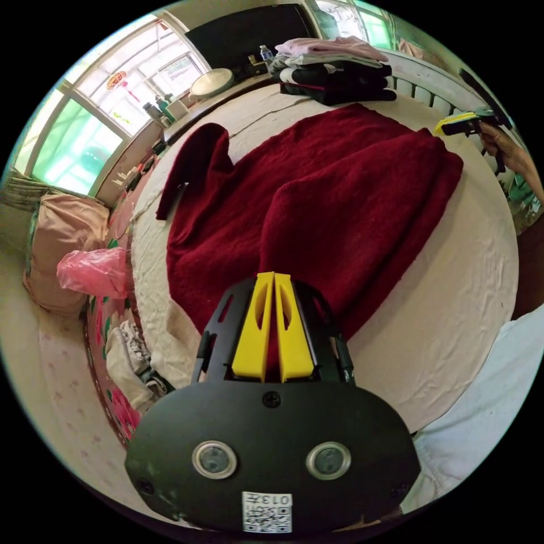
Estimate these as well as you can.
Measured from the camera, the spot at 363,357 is 18.4 cm away.
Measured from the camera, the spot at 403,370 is 15.8 cm away.
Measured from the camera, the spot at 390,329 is 18.0 cm away.
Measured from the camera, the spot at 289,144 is 30.1 cm away.
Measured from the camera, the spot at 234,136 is 39.9 cm away.
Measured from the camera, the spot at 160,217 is 37.7 cm away.
